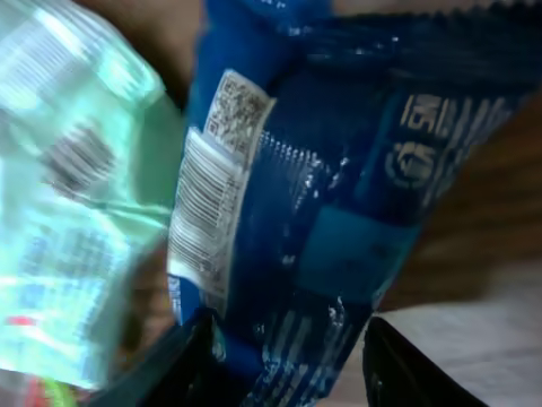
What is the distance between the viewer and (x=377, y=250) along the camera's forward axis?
0.221ft

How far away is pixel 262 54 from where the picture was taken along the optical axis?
0.242ft

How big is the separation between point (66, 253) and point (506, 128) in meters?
0.104

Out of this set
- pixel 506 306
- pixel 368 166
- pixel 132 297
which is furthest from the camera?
pixel 132 297

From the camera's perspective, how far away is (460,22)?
0.225 ft

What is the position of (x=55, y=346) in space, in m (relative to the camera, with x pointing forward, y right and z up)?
(0.109, -0.063, -0.042)

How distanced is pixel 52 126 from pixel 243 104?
1.69 inches

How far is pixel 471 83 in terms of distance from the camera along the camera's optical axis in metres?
0.064

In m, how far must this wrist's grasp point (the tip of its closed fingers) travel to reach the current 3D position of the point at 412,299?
0.036

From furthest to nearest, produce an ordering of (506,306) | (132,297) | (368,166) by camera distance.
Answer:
(132,297)
(506,306)
(368,166)

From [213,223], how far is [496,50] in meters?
0.064

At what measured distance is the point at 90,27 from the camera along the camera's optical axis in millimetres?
82

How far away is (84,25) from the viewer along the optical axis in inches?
3.21

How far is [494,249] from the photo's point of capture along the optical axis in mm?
86

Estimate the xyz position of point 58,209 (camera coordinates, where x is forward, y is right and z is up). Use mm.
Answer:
(86, -49, -1)

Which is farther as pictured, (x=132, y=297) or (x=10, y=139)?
(x=132, y=297)

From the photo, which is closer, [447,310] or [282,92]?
[282,92]

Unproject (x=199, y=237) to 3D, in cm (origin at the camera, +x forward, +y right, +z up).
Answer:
(7.9, -1.5, -0.7)

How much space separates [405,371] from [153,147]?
0.073 metres

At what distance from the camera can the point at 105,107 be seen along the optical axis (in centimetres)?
8.4

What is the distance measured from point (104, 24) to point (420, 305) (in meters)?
0.105

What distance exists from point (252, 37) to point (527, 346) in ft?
0.333

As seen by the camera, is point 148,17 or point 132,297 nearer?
point 148,17

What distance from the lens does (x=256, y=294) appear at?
7.5 cm

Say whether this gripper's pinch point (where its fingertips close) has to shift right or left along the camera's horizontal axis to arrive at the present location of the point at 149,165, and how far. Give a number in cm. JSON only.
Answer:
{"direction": "left", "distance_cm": 3.3}

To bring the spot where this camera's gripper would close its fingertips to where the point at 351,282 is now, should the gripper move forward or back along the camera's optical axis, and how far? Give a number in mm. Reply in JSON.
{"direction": "back", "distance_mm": 25}

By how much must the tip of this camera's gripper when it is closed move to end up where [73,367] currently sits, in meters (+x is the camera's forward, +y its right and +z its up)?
(0.022, -0.065, -0.017)
